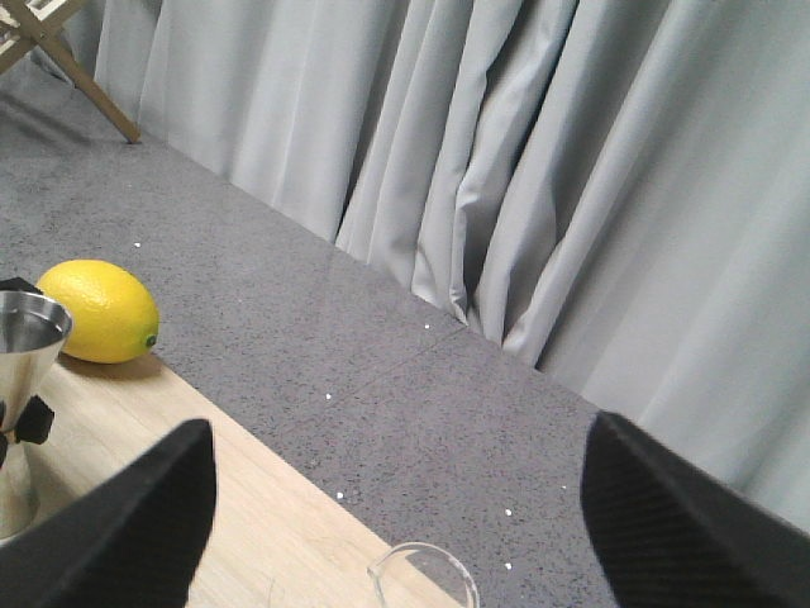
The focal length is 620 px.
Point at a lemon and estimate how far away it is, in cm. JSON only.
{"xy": [117, 317], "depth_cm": 39.9}
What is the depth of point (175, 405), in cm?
41.8
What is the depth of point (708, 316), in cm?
56.1
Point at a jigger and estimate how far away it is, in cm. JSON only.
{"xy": [34, 323], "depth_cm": 28.3}
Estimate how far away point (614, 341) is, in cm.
63.7
